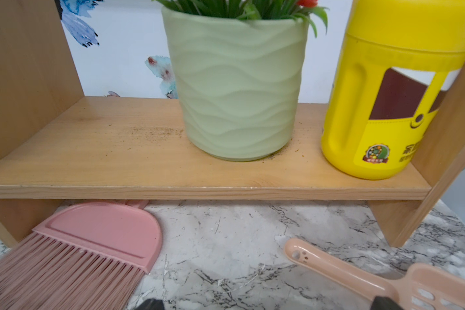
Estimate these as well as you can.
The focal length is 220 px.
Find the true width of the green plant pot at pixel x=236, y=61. 8.8 centimeters
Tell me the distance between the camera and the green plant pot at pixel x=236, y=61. 13.4 centimeters
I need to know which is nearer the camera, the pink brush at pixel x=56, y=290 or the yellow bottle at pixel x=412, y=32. the yellow bottle
